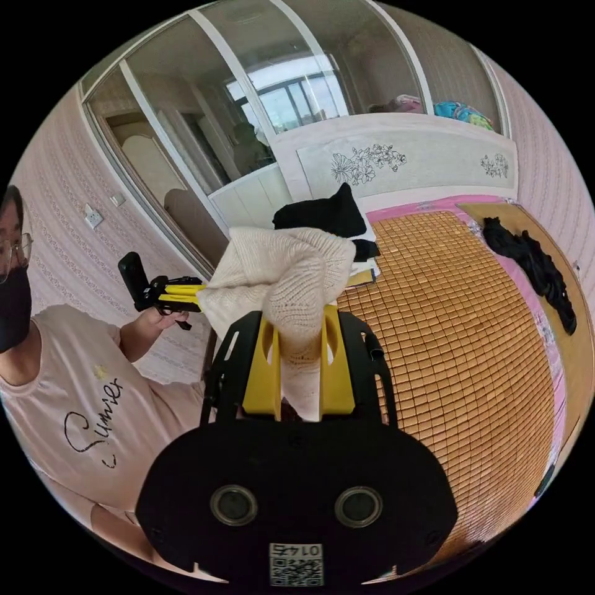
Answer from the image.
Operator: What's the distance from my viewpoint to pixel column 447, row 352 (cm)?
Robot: about 38.4 centimeters
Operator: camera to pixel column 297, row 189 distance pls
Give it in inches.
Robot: about 27.3 inches
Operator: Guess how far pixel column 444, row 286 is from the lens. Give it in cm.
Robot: about 49.2 centimeters
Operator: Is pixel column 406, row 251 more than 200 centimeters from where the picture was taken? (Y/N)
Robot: N
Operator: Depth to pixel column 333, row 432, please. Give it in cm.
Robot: about 4.5 centimeters
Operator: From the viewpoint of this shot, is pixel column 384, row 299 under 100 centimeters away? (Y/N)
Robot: Y
